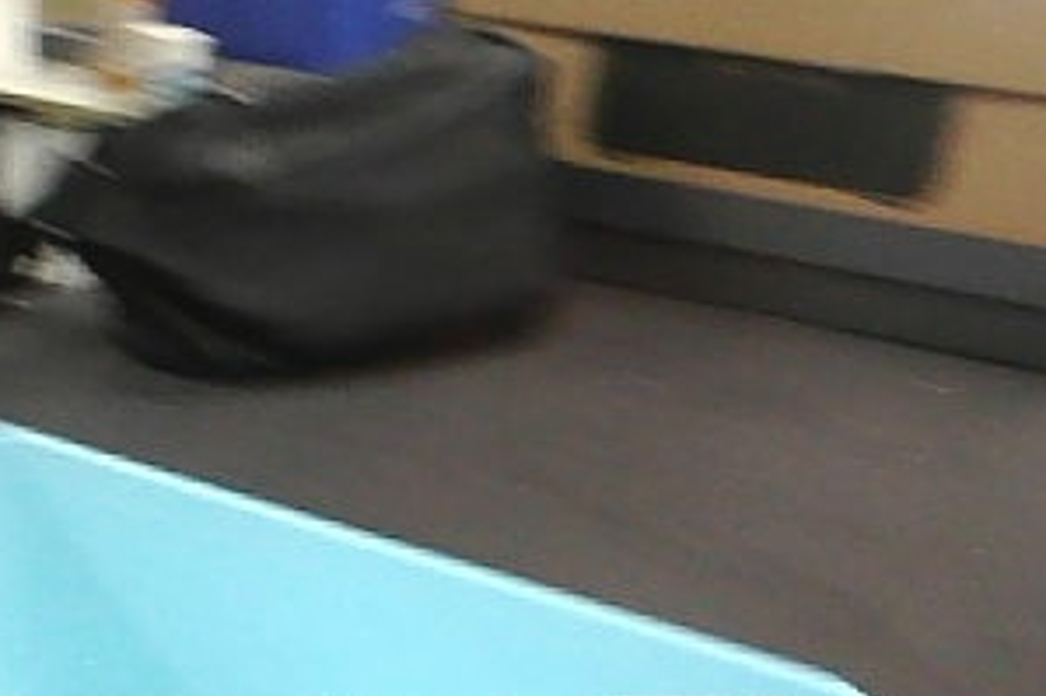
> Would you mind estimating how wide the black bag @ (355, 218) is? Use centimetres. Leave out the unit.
14.0
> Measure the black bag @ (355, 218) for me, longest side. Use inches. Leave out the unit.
9.7
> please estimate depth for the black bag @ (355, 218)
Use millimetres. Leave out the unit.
877
